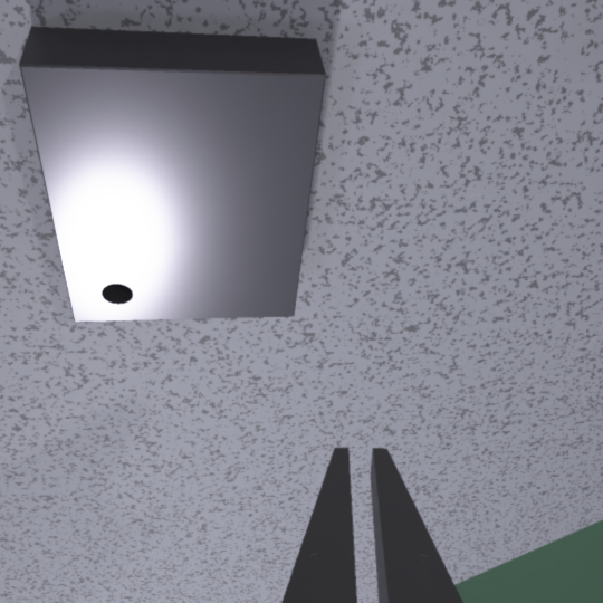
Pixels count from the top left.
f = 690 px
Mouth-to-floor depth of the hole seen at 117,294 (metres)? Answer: 0.009 m
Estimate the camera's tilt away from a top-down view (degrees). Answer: 48°
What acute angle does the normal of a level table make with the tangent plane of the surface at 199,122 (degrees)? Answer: 90°
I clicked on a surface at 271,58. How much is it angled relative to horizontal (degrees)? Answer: 90°
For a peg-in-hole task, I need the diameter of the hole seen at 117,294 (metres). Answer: 0.011 m
